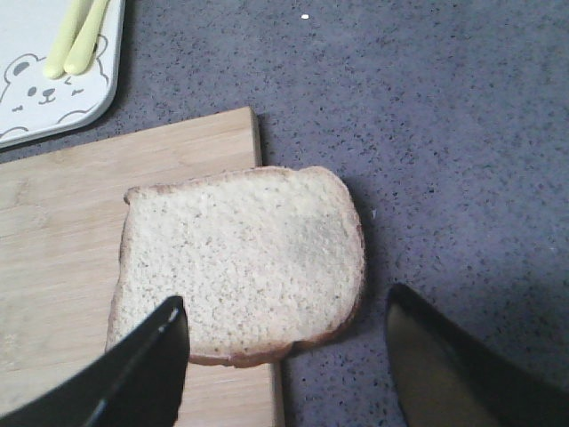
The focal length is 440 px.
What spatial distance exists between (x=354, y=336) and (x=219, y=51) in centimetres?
25.1

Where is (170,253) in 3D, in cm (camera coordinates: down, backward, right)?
(2.8, -24.5, -6.2)

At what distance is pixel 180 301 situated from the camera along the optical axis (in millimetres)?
111

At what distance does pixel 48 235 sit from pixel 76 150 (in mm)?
66

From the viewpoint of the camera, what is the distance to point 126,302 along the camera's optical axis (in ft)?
0.776

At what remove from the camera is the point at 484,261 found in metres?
0.235

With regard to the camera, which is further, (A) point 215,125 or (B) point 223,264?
(A) point 215,125

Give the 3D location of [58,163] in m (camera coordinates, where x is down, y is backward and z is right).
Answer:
(-0.029, -0.320, -0.162)

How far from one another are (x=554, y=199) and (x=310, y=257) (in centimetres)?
13.8

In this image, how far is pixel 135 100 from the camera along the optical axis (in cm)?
35.7

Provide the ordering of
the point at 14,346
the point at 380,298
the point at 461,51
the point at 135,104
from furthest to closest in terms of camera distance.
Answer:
the point at 135,104
the point at 461,51
the point at 14,346
the point at 380,298

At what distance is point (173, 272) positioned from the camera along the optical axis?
239 mm

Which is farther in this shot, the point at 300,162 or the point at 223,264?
the point at 300,162

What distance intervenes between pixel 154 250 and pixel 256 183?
2.71 inches

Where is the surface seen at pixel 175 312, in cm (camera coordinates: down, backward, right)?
(2.6, -10.3, -2.5)

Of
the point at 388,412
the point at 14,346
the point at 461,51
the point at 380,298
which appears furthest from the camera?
the point at 461,51

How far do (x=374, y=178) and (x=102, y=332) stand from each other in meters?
0.184

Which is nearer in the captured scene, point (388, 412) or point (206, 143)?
point (388, 412)

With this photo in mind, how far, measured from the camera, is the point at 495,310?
223mm

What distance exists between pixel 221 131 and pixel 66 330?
0.155 meters

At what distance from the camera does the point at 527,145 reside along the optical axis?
0.260m

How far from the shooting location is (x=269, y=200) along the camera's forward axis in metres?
0.245

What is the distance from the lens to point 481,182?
256mm
